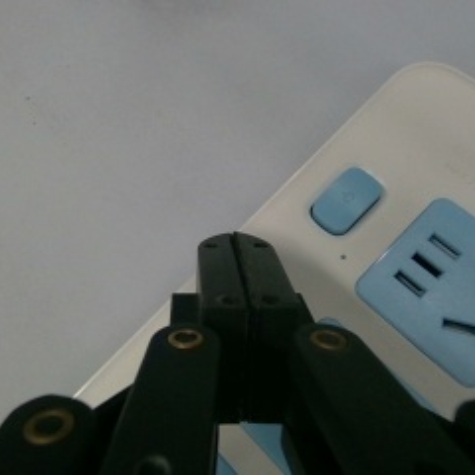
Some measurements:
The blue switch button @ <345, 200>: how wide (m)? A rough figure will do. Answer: Looks like 0.01m.
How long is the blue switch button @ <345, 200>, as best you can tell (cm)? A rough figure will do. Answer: Best guess, 2cm.
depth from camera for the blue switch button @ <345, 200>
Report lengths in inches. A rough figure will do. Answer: 4in from the camera.
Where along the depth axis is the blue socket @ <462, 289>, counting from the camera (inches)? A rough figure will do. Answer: The blue socket @ <462, 289> sits about 4in away.
